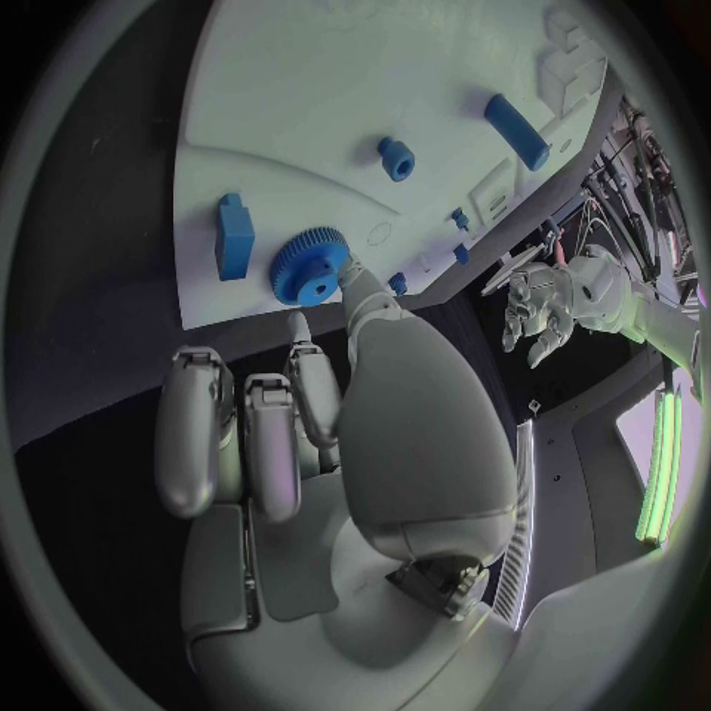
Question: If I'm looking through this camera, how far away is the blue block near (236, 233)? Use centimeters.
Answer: 6.4

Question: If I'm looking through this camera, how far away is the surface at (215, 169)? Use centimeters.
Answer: 5.7

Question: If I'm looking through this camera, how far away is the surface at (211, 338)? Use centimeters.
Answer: 15.8

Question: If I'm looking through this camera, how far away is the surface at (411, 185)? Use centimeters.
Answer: 10.7

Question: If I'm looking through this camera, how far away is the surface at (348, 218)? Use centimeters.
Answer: 12.3

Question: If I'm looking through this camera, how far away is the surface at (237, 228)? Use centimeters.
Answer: 6.5

